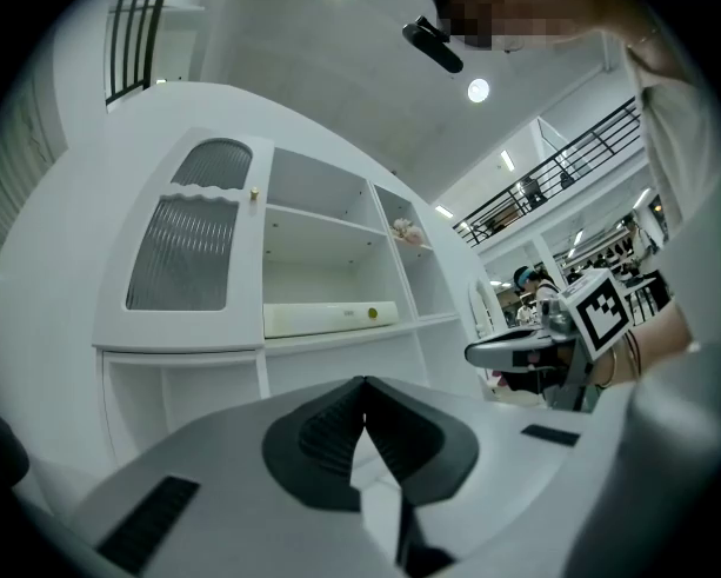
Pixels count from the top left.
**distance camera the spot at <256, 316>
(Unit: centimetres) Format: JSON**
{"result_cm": 26.7}

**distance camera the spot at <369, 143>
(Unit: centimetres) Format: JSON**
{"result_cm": 368.1}

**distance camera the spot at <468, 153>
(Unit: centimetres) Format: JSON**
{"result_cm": 376.0}

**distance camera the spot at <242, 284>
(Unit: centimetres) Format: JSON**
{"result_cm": 27.2}

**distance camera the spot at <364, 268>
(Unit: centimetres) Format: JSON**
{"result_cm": 68.4}

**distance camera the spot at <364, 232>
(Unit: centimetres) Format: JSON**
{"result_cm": 54.5}

